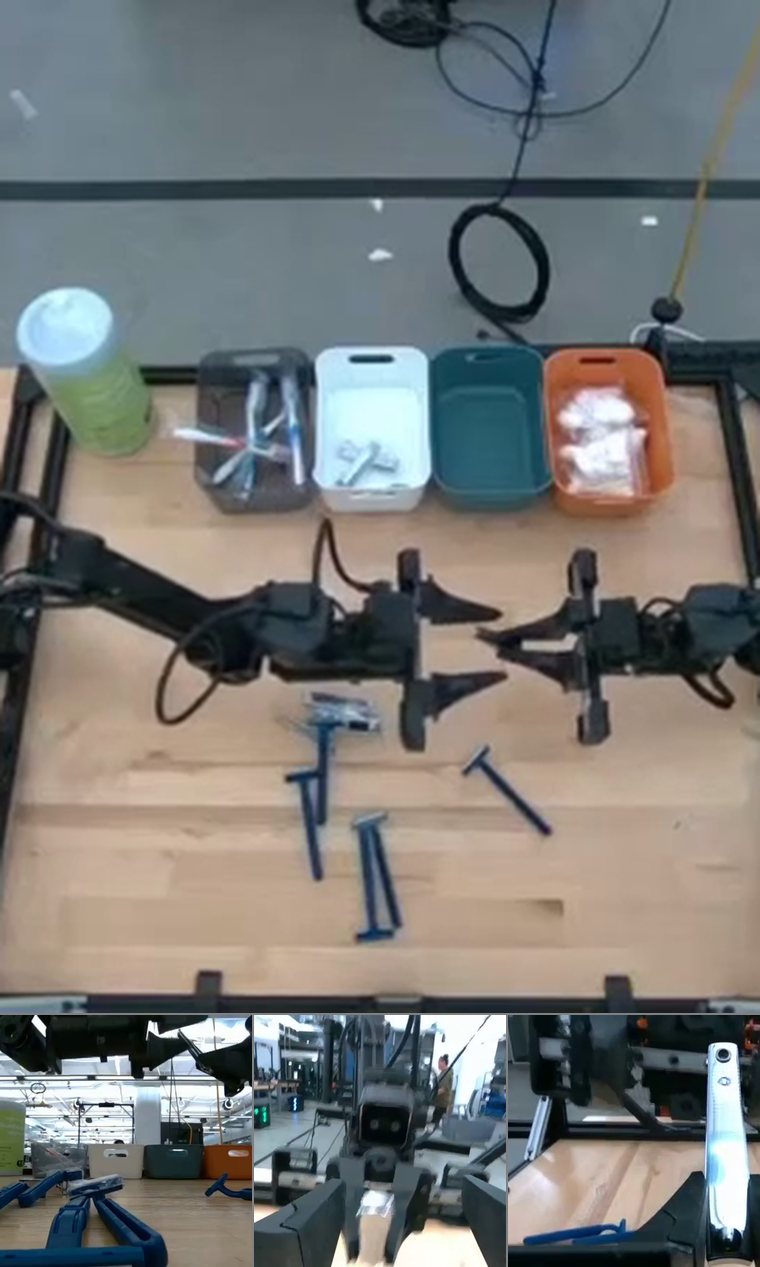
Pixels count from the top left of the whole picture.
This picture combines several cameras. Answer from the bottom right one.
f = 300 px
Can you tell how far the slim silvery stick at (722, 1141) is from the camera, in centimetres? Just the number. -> 10.5
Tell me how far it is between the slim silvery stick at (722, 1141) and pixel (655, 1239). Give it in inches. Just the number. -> 2.2
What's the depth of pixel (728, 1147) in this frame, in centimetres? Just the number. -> 10.3
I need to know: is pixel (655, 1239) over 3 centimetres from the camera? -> yep
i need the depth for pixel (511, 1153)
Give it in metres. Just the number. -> 0.653
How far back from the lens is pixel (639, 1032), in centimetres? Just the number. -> 17.3
